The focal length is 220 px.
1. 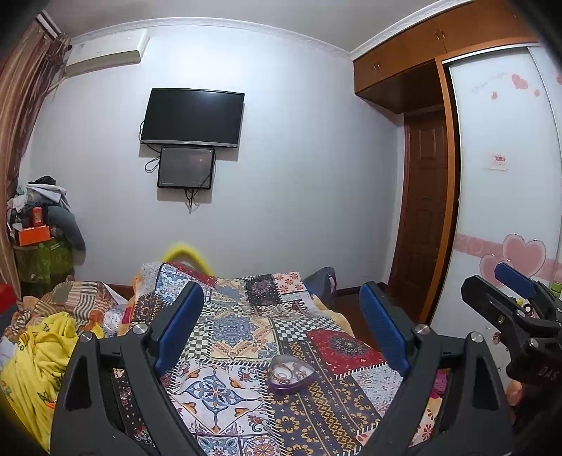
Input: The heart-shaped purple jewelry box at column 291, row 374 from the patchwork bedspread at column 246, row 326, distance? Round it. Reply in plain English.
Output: roughly 20 cm
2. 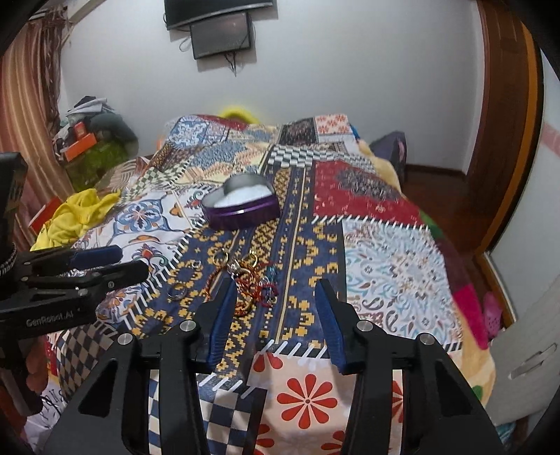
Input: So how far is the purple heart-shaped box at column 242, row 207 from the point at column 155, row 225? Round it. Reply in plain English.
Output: approx 14 cm
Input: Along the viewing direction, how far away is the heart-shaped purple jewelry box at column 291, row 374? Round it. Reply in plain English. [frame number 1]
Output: That's 37 cm.
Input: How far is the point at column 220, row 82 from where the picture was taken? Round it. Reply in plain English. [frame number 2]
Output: I'd say 119 cm.
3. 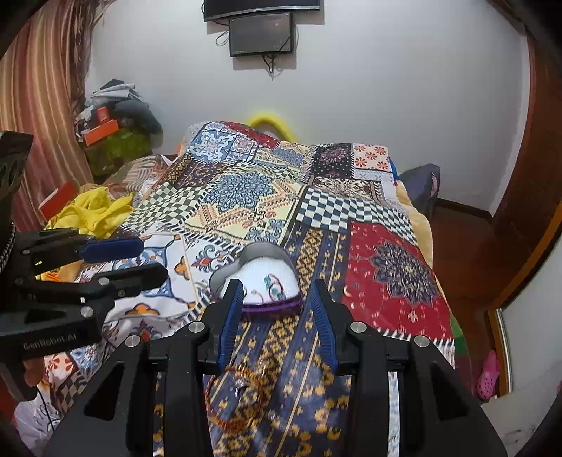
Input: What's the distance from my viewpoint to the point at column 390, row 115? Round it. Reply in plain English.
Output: I'd estimate 109 cm.
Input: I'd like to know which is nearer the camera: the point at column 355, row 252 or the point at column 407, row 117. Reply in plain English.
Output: That's the point at column 355, row 252.
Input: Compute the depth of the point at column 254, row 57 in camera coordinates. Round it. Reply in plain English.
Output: Approximately 103 cm.
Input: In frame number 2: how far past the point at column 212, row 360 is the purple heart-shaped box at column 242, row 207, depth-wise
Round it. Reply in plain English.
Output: Around 19 cm deeper.
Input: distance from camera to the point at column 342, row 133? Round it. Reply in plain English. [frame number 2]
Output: Close to 68 cm.
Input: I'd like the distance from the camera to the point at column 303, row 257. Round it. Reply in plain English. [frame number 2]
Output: I'd estimate 21 cm.
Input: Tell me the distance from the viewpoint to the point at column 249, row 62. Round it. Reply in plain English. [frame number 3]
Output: About 106 cm.
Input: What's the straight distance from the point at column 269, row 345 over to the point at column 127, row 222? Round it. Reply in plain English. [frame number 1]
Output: Somewhere around 142 cm.
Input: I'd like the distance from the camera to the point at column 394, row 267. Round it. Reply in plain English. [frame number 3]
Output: About 26 cm from the camera.
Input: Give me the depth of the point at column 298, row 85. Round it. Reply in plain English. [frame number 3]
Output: 112 cm.
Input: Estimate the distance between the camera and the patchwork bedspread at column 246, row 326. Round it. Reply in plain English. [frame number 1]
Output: That's 53 cm.
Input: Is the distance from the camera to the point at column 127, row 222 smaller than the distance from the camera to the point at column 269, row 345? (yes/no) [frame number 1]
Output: No
